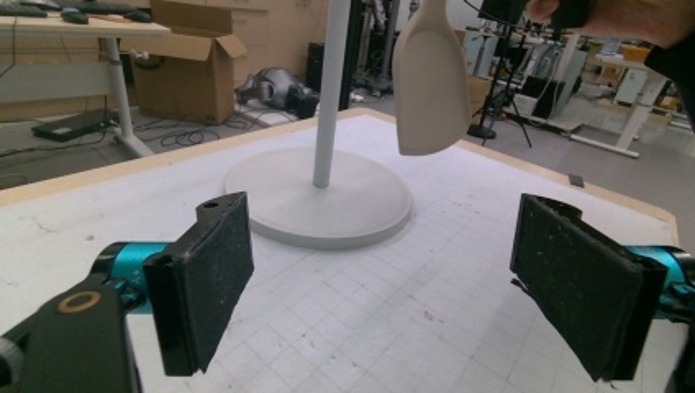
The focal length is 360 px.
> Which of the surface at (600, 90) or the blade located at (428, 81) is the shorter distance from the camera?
The blade located at (428, 81).
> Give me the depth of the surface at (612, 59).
276.9 centimeters.
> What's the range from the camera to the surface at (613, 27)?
26.0 centimeters.
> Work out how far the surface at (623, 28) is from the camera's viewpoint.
25.6 centimeters.
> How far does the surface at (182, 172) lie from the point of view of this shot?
41.2 centimeters.
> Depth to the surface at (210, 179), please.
40.5 centimeters.
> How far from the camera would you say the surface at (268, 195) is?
36.9 centimeters.
